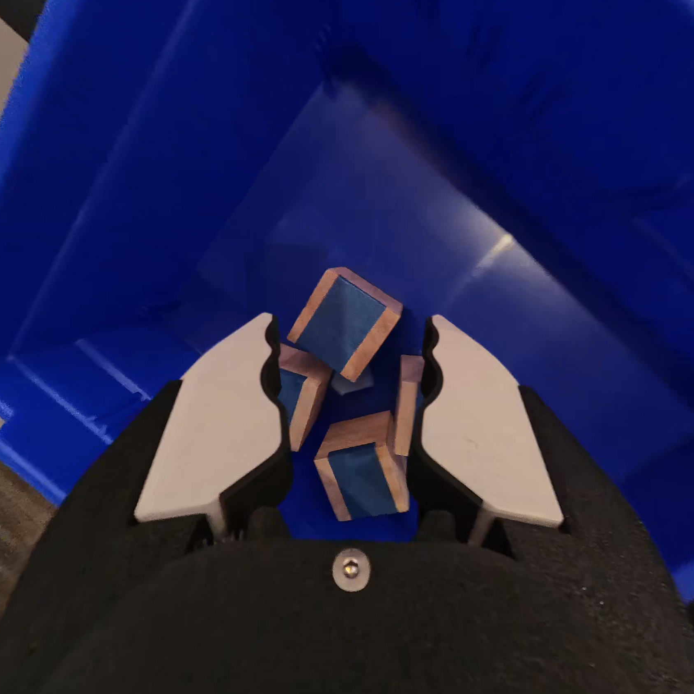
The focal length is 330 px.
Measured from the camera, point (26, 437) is 0.125 m away.
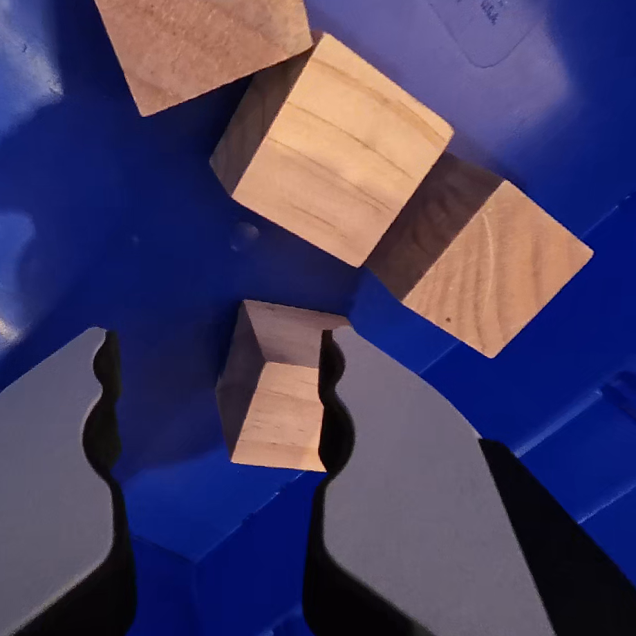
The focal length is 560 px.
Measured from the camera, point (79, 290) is 0.168 m away.
